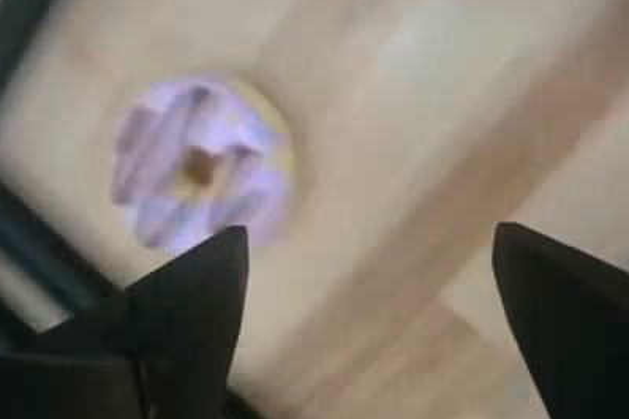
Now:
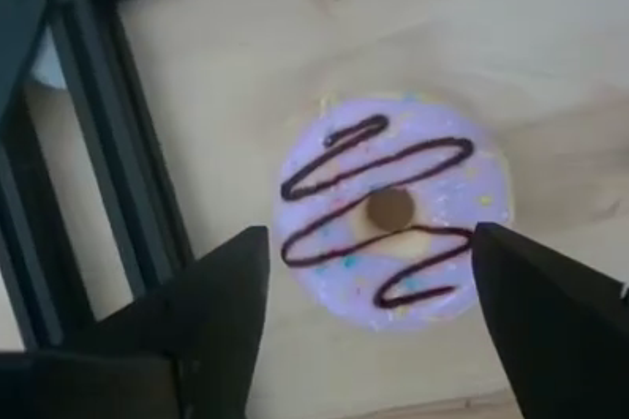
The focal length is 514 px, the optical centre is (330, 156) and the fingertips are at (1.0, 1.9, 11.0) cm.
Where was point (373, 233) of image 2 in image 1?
[188, 189]
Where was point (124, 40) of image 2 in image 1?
out of view
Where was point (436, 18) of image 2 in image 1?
[176, 15]
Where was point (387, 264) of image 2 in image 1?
[209, 204]
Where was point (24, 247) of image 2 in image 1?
out of view
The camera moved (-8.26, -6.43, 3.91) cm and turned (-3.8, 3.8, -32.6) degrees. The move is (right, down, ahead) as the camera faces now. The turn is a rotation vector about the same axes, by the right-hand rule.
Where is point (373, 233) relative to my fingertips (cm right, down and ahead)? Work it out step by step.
In image 1: (188, 189)
Lens distortion: small
Without the rotation = (188, 189) rotated by (3.8, -3.8, 32.6) degrees = (166, 64)
Disparity in x = 166 - 373 = -207 px
Pixels from centre = 166 - 330 = -164 px
Depth = (focal length * move right - pixels from centre * move ahead) / disparity = (514 * (-8.26) - (-164) * 3.91) / (-207) = (-4245.64 - (-641.24)) / (-207) = -3604.4 / (-207) = 17.4 cm
Right of the camera = (x - centre x) * depth / focal length = (373 - 330) * 17.4 / 514 = 1.5 cm
Down from the camera = (y - centre y) * depth / focal length = (233 - 156) * 17.4 / 514 = 2.6 cm
Offset = (right, down, depth) - fingertips = (1.5, 2.6, 17.4) - (1.0, 1.9, 11.0) = (0.5, 0.7, 6.4) cm
Between the fingers? no
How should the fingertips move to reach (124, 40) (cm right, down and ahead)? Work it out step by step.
In image 1: out of view, so can't triangulate
Estimated depth ~ 21.5 cm
Right of the camera = (x - centre x) * depth / focal length = (124 - 330) * 21.5 / 514 = -8.6 cm
Down from the camera = (y - centre y) * depth / focal length = (40 - 156) * 21.5 / 514 = -4.9 cm
Offset = (right, down, depth) - fingertips = (-8.6, -4.9, 21.5) - (1.0, 1.9, 11.0) = (-9.6, -6.8, 10.5) cm
Between the fingers? no
